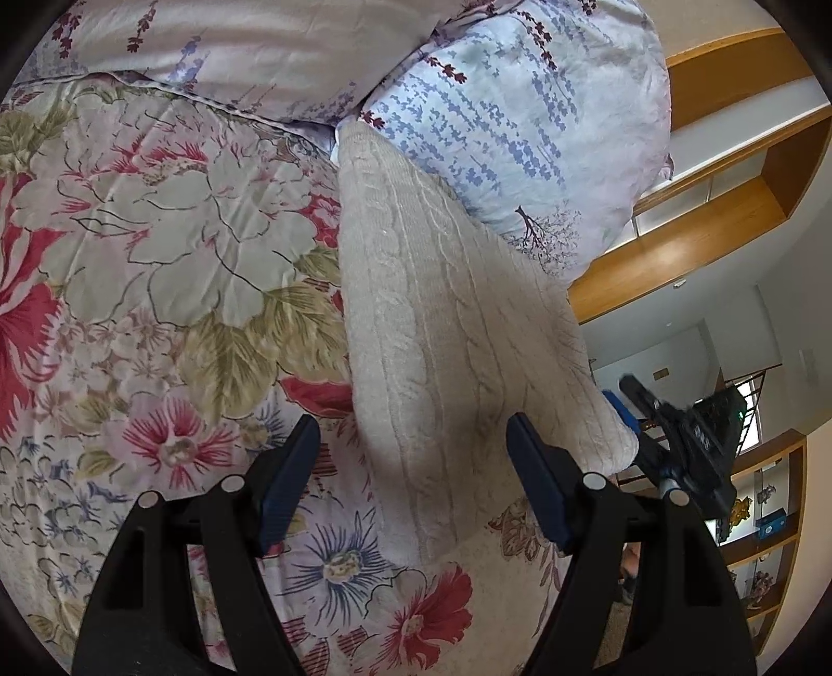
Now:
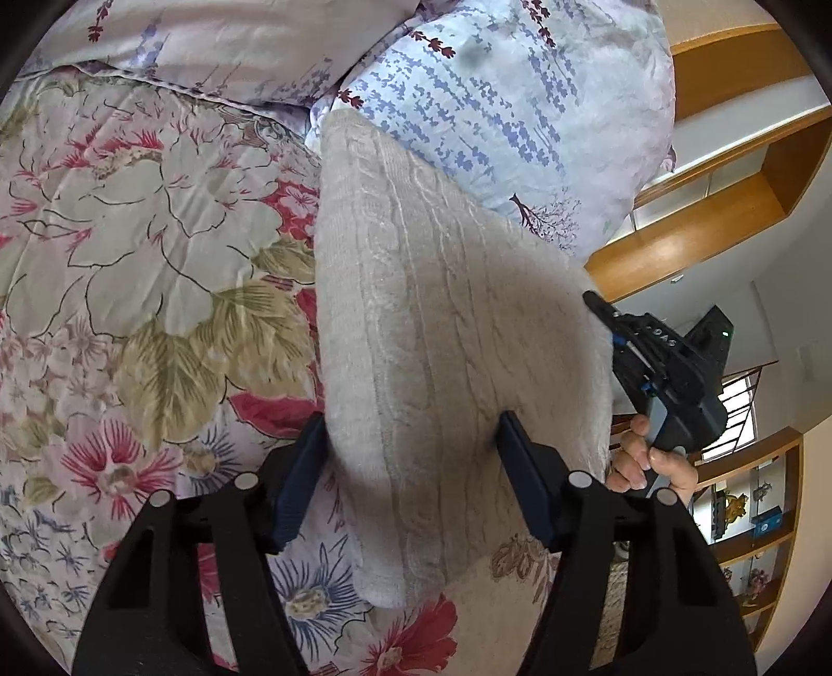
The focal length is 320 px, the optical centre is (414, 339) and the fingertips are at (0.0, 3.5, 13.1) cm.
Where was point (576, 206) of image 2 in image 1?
[576, 216]
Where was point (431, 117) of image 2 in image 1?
[445, 138]
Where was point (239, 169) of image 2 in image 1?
[277, 182]
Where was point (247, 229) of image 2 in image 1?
[288, 237]
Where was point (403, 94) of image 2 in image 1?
[421, 117]
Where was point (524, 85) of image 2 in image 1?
[528, 106]
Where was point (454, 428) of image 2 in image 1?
[455, 399]
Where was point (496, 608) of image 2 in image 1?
[506, 586]
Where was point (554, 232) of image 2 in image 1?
[556, 240]
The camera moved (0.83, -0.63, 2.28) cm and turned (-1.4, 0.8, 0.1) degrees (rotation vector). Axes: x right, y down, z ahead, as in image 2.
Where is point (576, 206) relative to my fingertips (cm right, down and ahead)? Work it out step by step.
Match in image 1: (576, 216)
Lens distortion: too large to triangulate
Estimated depth ~ 26.7 cm
Right of the camera ~ 16.1 cm
Down from the camera ~ -13.2 cm
Offset = (right, down, depth) - fingertips = (16.1, -13.2, 26.7) - (0.0, 3.5, 13.1) = (16.1, -16.7, 13.6) cm
Would the fingertips close on that exact spot? no
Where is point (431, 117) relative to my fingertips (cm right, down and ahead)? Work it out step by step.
Match in image 1: (445, 138)
Lens distortion: too large to triangulate
Estimated depth ~ 17.0 cm
Right of the camera ~ 1.1 cm
Down from the camera ~ -14.3 cm
Offset = (right, down, depth) - fingertips = (1.1, -14.3, 17.0) - (0.0, 3.5, 13.1) = (1.1, -17.8, 3.9) cm
Would the fingertips close on that exact spot? no
